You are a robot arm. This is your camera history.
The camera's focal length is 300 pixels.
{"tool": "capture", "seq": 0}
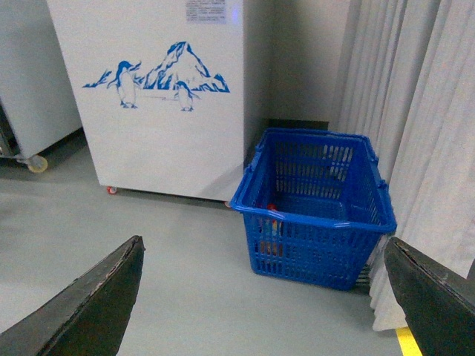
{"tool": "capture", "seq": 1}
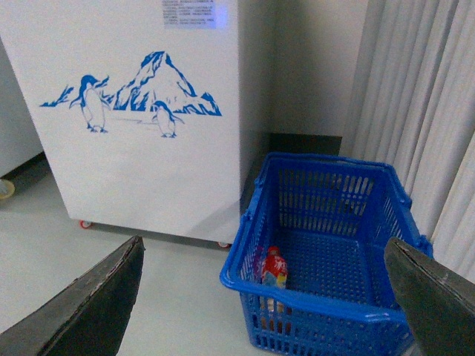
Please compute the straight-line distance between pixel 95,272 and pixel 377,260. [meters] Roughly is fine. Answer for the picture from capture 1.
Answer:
Roughly 0.68 m.
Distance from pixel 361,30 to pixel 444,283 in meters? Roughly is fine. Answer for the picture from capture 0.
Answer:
Around 1.11 m.
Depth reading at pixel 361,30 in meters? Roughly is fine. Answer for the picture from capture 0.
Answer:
Its depth is about 0.98 m.
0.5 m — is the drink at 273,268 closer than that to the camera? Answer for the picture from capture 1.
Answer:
No
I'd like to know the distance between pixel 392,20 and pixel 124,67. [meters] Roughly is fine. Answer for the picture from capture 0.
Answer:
I get 0.69 m.
